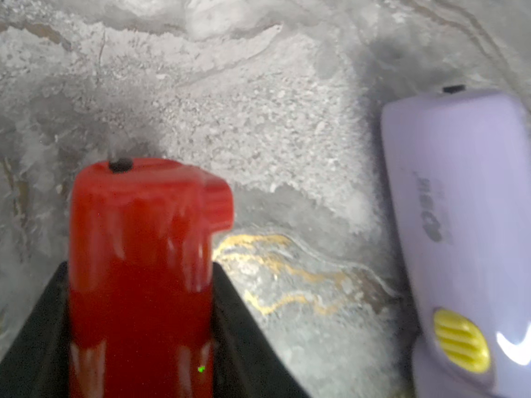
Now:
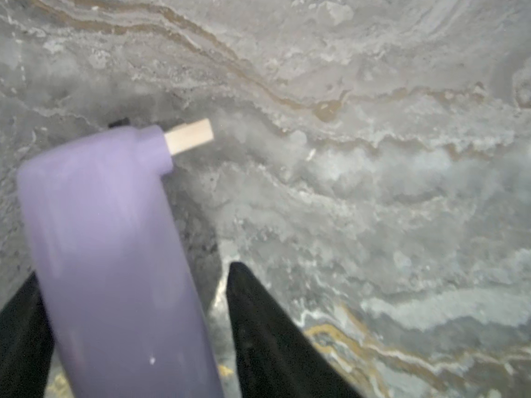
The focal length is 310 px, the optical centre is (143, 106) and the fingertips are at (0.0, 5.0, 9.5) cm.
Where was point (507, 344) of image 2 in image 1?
out of view
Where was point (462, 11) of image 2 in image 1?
out of view
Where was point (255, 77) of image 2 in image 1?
[517, 87]
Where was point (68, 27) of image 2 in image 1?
[410, 7]
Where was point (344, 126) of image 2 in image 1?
out of view
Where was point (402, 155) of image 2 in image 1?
out of view
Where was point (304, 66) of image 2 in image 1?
out of view
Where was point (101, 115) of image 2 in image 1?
[418, 80]
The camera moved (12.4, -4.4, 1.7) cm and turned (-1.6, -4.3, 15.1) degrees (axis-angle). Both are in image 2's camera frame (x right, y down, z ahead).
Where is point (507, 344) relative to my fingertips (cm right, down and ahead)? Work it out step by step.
In image 1: out of view, so can't triangulate
Estimated depth ~ 10.7 cm
Right of the camera ~ 12.6 cm
Down from the camera ~ 7.7 cm
From the fingertips = (right, down, depth) - fingertips = (12.6, 7.7, 10.7) - (0.0, 5.0, 9.5) = (12.6, 2.7, 1.2) cm
Would the fingertips close on that exact spot? no
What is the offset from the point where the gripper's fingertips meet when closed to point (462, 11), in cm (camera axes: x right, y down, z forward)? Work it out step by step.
In image 1: out of view, so can't triangulate
Estimated depth ~ 10.8 cm
Right of the camera ~ 11.2 cm
Down from the camera ~ -3.1 cm
From the fingertips = (right, down, depth) - fingertips = (11.2, -3.1, 10.8) - (0.0, 5.0, 9.5) = (11.2, -8.1, 1.3) cm
Would the fingertips close on that exact spot? no
